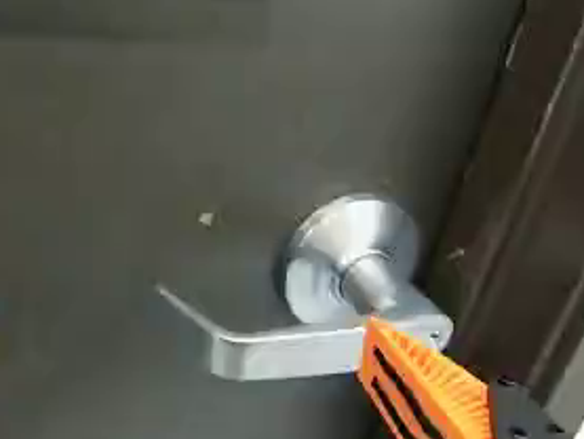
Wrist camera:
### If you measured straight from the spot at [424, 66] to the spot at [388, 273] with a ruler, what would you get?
10.8 cm.

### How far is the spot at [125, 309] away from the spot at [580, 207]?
22.8 cm.

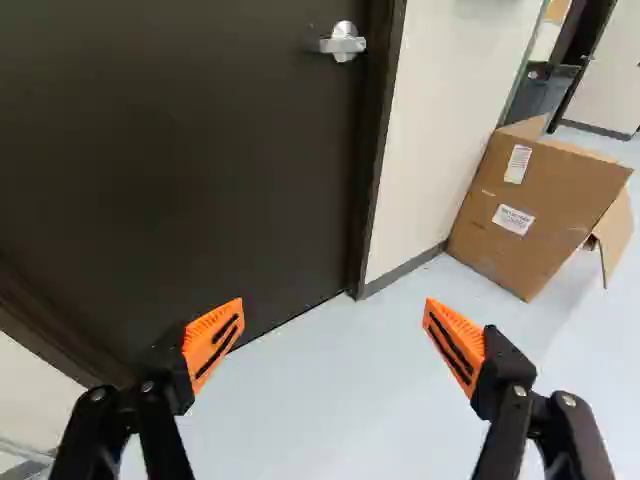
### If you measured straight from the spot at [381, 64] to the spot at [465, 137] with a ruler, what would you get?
58.0 cm.

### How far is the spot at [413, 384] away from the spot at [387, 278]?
51.0 cm.

